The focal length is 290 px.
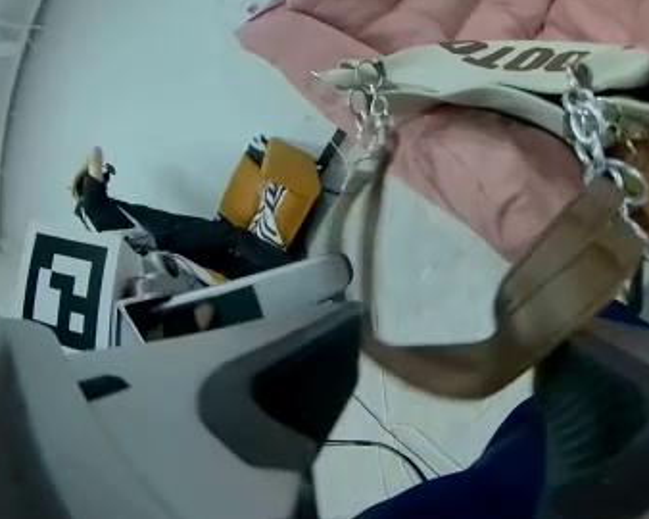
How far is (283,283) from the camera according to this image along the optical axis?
17.3 centimetres

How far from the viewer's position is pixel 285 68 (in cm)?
46.1

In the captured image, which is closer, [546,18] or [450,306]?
[546,18]

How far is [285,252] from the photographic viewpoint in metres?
2.09

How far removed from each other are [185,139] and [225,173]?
15.99 inches

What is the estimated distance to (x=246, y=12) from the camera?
4.884 ft

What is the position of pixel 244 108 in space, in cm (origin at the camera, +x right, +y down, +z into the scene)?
(-66.0, -106.6, 207.9)

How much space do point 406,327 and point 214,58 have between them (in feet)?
6.93

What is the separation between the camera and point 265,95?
2.03 m

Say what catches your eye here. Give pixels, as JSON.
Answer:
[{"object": "backpack", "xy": [515, 68]}]

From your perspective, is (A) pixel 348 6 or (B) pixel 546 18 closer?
(B) pixel 546 18

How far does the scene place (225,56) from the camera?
1833 mm

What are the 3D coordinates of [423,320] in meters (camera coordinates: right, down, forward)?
(0.328, 0.223, 1.003)

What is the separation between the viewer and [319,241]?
6.550ft

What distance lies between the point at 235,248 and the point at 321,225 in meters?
0.60

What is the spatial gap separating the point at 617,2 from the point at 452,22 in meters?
0.32

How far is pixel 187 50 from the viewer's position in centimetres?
178.7

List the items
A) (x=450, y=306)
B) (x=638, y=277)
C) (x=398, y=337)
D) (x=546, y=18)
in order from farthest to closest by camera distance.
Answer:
(x=398, y=337)
(x=450, y=306)
(x=638, y=277)
(x=546, y=18)
